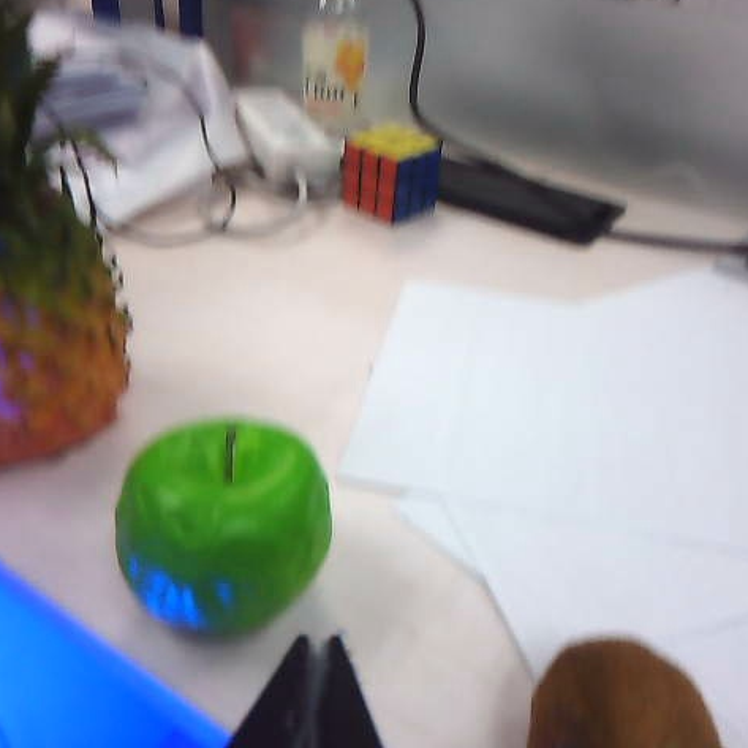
<question>Before I do anything, I need to know how wide the apple located at column 222, row 511 is.
1. 4.6 in
2. 11.0 in
3. 3.0 in
4. 7.1 in</question>
<answer>3</answer>
<question>How far is the apple located at column 222, row 511 located from the brown kiwi located at column 608, row 693?
1. 3.6 in
2. 5.2 in</question>
<answer>2</answer>
<question>Estimate the distance between the camera and the pineapple located at column 0, row 321.
1. 11.3 in
2. 3.8 in
3. 5.5 in
4. 7.8 in</question>
<answer>1</answer>
